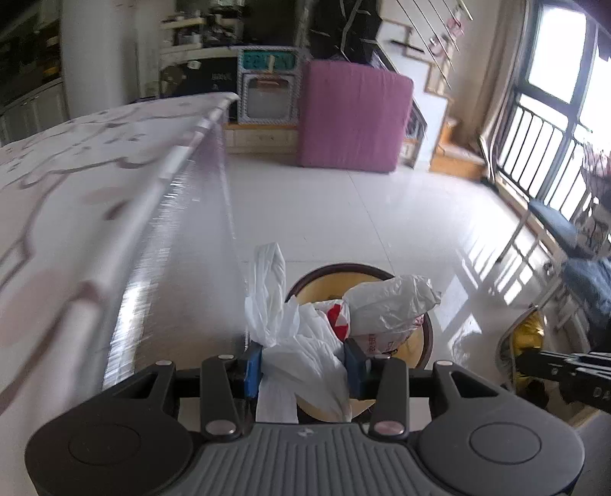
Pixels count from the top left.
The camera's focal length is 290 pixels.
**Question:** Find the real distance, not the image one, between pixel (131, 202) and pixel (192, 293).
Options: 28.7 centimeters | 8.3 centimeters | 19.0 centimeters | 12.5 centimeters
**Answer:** 12.5 centimeters

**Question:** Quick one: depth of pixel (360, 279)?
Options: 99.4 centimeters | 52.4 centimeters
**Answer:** 52.4 centimeters

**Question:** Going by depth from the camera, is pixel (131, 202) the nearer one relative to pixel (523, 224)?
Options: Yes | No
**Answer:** Yes

